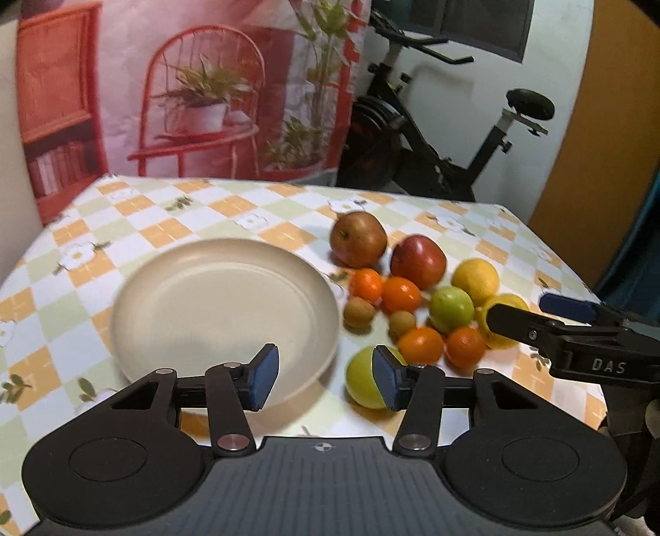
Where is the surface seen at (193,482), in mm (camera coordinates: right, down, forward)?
(-25, 38, 45)

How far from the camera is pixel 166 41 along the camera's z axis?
0.523 m

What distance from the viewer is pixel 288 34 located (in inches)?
30.45

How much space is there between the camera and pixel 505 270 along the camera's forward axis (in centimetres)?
40.4

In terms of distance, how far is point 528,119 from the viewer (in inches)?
34.09

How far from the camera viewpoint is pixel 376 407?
0.207 meters

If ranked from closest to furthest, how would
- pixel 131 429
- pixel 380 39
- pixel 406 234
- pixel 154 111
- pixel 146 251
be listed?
1. pixel 131 429
2. pixel 146 251
3. pixel 406 234
4. pixel 154 111
5. pixel 380 39

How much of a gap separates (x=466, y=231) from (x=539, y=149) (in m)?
1.078

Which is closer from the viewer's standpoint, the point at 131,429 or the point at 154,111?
the point at 131,429

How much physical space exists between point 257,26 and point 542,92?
1203mm

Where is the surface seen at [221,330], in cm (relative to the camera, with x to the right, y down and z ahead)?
(-8.7, 4.4, 24.9)

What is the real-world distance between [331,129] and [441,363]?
1.200m

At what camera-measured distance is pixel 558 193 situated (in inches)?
27.21

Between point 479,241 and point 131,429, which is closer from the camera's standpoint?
point 131,429

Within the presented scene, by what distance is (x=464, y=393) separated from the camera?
0.296ft

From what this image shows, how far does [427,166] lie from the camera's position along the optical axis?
1222mm

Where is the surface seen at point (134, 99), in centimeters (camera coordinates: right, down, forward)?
(-47.3, -44.4, 56.2)

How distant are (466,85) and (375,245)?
4.504 feet

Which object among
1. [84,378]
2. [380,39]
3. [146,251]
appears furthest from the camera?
[380,39]

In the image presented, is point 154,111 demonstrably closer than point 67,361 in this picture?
No

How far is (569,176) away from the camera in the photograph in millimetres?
646

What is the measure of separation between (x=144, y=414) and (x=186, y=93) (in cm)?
87.6

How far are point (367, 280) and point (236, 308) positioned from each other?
0.406 ft
